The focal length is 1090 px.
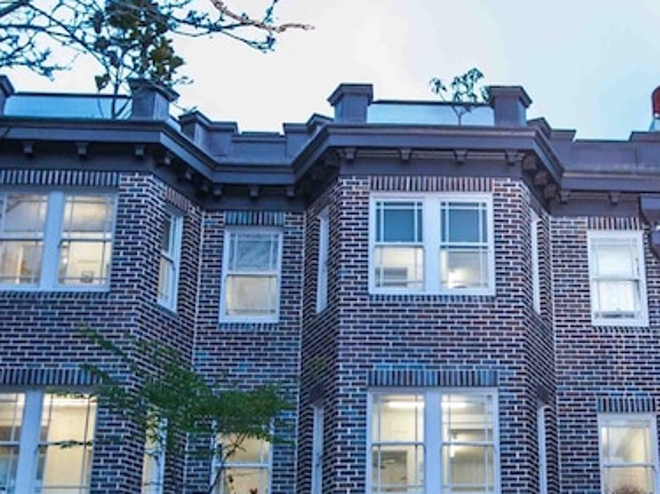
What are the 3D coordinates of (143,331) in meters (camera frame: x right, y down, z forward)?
(-2.77, 1.29, 16.85)

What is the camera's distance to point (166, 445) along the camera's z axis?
14.3 meters

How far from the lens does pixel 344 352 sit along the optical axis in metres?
16.4

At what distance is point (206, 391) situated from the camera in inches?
567

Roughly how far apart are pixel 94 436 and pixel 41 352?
1.55 metres

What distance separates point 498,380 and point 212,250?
5.35 m

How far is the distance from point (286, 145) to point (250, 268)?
2.25 metres

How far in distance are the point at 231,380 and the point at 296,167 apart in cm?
372

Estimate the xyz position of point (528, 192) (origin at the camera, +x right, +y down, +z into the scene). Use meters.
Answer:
(3.25, -0.90, 17.78)

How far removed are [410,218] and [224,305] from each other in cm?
334

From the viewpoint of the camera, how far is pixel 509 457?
15.6 metres

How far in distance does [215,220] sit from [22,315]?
136 inches

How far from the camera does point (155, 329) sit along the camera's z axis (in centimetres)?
1711

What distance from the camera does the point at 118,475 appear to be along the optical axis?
1584 centimetres

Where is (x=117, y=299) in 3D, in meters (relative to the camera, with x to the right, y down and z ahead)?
(-3.16, 0.81, 16.94)

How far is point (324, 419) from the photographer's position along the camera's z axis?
54.3ft

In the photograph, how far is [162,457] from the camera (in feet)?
54.4

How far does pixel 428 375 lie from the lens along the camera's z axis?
1623cm
